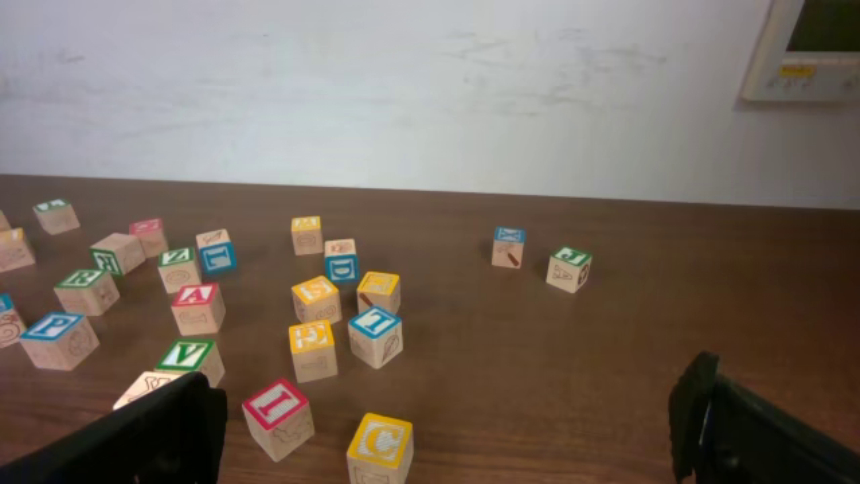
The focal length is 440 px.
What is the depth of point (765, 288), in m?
0.426
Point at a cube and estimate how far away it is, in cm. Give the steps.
Location: (58, 342)
Edges: (44, 318), (76, 365)
Size in pixels = √((76 - 44)² + (365 - 318)²) = 57 px
Actual size ≈ 4.3 cm
Distance = focal length · actual size / size in pixels = 440 · 4.3 / 57 = 33.2 cm
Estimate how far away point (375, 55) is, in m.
0.544
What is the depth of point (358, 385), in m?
0.317
